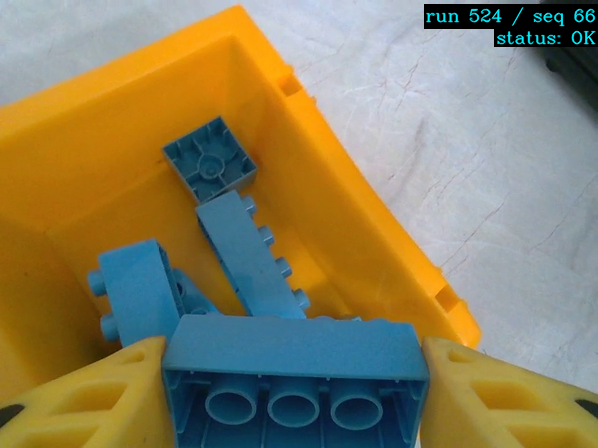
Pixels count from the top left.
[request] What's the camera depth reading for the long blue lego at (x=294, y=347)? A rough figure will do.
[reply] 0.09 meters
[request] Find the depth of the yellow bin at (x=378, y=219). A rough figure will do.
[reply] 0.12 meters
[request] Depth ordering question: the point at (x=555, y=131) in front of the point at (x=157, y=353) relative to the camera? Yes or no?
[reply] no
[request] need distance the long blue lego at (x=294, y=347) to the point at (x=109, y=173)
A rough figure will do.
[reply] 0.12 meters
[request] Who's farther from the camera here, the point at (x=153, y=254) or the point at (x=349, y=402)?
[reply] the point at (x=153, y=254)
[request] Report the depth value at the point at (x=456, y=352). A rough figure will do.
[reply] 0.08 meters
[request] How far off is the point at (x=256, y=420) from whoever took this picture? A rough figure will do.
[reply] 0.10 meters
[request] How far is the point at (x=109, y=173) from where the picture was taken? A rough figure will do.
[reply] 0.15 meters
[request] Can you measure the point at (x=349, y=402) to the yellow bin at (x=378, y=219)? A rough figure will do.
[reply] 0.06 meters
